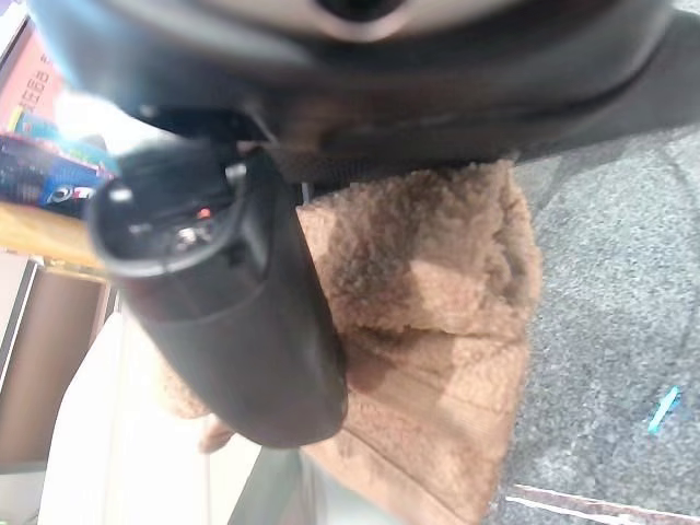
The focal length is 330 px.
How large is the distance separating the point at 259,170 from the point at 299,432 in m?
0.062

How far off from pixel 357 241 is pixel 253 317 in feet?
0.095

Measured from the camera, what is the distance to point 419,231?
7.1cm

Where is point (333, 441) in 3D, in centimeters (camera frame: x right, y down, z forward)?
(-0.5, 5.0, 9.9)

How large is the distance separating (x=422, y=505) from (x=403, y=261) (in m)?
0.065

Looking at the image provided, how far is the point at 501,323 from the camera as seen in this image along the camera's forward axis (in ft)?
0.255

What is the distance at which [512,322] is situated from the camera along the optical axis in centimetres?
7.8

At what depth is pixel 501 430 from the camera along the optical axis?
0.084m

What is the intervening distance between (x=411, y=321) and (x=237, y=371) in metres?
0.041

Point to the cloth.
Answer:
(439, 283)

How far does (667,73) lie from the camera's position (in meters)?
0.118

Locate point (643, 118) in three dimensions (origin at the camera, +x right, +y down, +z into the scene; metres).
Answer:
(0.125, -0.066, 0.139)

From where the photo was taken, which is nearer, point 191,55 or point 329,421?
point 191,55

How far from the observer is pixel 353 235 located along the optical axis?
2.99 inches

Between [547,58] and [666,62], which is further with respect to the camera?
[666,62]

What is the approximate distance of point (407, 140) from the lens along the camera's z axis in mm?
61

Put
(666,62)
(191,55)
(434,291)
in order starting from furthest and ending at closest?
(666,62), (434,291), (191,55)

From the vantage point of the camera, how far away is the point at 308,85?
5.2 cm
